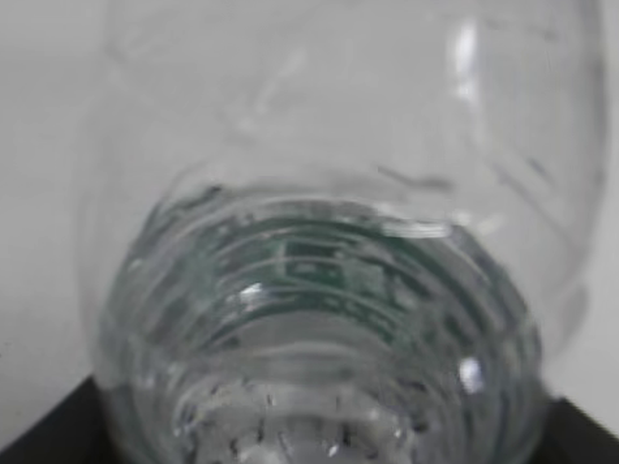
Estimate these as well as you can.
Q: What's the range from the camera to the point at (38, 84)?
(A) 4.9 in
(B) 7.2 in
(C) 10.6 in
A: C
Q: So how far is the point at (86, 441) from the point at (67, 20)?
(A) 11.2 in
(B) 33.4 in
(C) 16.1 in
(D) 23.2 in
A: A
Q: Along the viewing direction, how far away is the point at (86, 441)?
(A) 1.8 in
(B) 3.4 in
A: B
Q: I'm trying to tell which is farther from the camera, the point at (47, 356) or the point at (60, 424).
(A) the point at (60, 424)
(B) the point at (47, 356)
A: B
Q: The point at (60, 424) is how far from the point at (47, 356)?
(A) 3.3 in
(B) 2.1 in
A: A
Q: Guess how far the point at (67, 20) is from the lens.
(A) 3.8 in
(B) 6.9 in
(C) 12.5 in
(D) 22.8 in
A: C
Q: Which is closer to the camera if you compare the point at (51, 424) and the point at (3, 90)?
(A) the point at (51, 424)
(B) the point at (3, 90)
A: A
